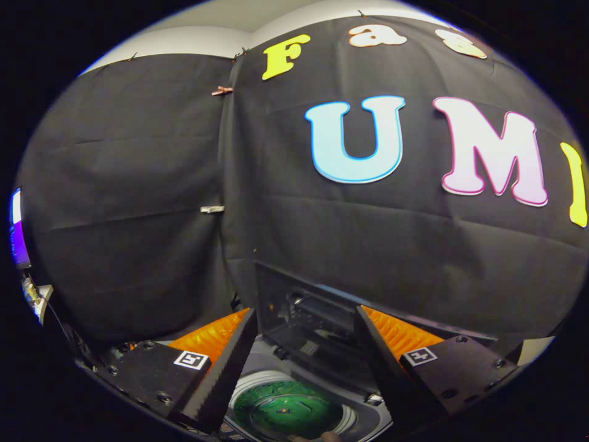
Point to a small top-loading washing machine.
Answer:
(369, 418)

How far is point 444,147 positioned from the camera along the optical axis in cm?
38.2

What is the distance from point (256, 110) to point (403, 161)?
688 mm

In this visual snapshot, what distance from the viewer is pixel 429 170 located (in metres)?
0.425

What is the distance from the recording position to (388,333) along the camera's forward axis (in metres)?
0.095

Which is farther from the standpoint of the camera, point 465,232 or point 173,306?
point 173,306

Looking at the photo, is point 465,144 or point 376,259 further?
point 376,259

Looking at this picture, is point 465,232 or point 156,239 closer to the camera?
point 465,232

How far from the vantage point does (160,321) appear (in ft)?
2.577

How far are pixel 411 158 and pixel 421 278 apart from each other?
38.7 cm

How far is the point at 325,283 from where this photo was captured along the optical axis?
679 millimetres

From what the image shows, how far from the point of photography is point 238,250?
37.48 inches

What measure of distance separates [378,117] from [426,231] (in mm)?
399

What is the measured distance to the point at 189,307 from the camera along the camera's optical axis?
0.910 m

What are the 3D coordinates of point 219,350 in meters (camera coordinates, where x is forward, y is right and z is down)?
(0.080, -0.042, 0.079)

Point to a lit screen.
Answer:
[18, 230]

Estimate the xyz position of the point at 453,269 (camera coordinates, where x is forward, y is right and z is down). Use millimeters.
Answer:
(405, 428, 148)

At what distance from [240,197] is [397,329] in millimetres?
892

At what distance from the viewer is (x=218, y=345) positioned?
8.6cm
